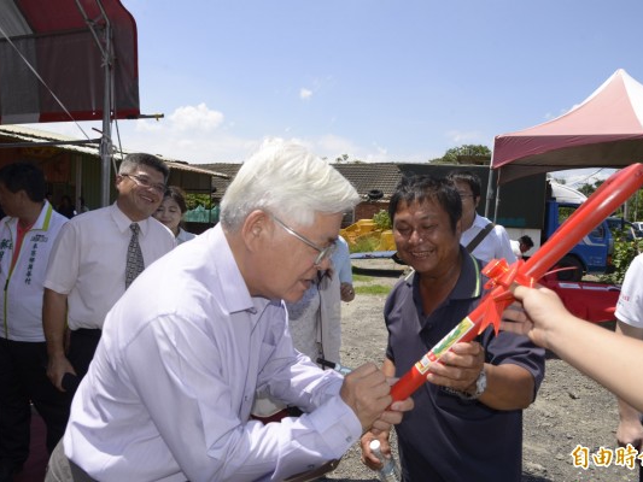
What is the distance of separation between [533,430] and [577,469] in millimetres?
637

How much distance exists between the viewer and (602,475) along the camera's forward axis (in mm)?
4022

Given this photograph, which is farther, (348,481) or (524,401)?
(348,481)

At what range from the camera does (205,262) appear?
1.35 m

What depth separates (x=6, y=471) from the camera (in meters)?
3.33

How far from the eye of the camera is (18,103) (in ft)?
15.8

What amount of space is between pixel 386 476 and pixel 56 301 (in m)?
2.12

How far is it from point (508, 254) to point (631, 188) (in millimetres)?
3360

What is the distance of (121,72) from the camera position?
13.4ft

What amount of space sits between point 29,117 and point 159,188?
97.4 inches

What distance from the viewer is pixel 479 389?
159cm

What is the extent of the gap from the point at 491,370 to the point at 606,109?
6156 millimetres

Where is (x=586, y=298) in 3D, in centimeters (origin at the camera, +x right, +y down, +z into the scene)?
(371, 80, 726)

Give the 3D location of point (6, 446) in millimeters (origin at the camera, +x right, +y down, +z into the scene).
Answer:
(-2056, 1343, 3360)

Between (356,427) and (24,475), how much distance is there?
326 cm

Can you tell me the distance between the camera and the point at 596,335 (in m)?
1.05

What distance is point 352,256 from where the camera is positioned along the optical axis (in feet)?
55.1

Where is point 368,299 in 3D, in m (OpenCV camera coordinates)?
(0.94, 1.17, 10.38)

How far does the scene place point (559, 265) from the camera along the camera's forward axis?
12.6m

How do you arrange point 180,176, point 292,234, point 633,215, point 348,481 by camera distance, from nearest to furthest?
1. point 292,234
2. point 348,481
3. point 180,176
4. point 633,215

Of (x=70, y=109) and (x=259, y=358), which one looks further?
(x=70, y=109)

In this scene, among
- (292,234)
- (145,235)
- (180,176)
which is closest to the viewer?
(292,234)

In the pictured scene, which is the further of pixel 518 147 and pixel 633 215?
pixel 633 215
